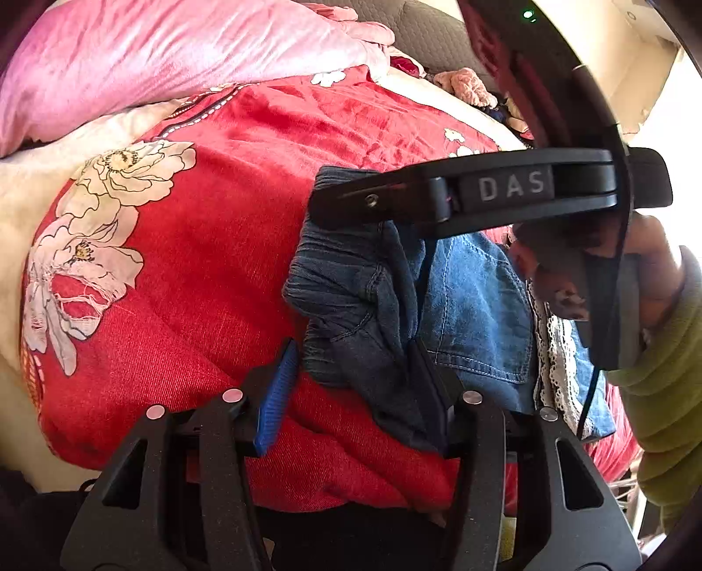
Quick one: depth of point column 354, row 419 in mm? Approximately 104 mm.
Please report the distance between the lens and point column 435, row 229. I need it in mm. 74 mm, roughly.
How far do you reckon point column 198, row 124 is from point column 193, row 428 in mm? Approximately 281 mm.
